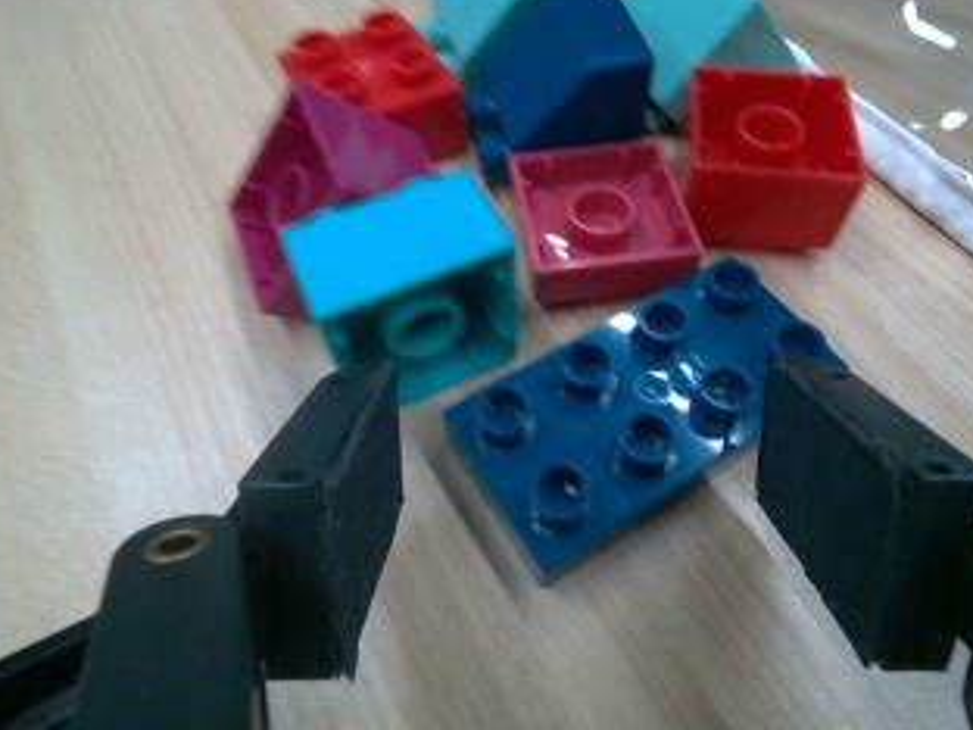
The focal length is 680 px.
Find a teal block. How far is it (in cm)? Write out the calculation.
Location: (400, 257)
Edges: (318, 327), (513, 245)
Apparent size = sqrt((513 - 318)^2 + (327 - 245)^2) = 212 px
True size ≈ 3.1 cm
Distance from the camera = focal length * true size / apparent size = 680 * 3.1 / 212 = 9.9 cm
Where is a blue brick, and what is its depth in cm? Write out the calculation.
Location: (587, 438)
Edges: (600, 329), (697, 478)
Apparent size = sqrt((697 - 600)^2 + (478 - 329)^2) = 178 px
True size ≈ 3.0 cm
Distance from the camera = focal length * true size / apparent size = 680 * 3.0 / 178 = 11.5 cm
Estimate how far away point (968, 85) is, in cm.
17.3
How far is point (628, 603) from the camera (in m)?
0.10
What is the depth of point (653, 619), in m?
0.10
